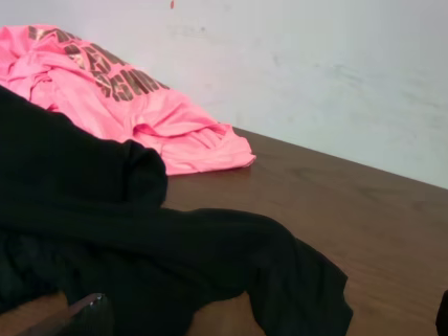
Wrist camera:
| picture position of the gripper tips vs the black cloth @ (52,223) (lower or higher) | lower |
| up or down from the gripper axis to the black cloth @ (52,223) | down |
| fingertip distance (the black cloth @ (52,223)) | 19.6 centimeters |
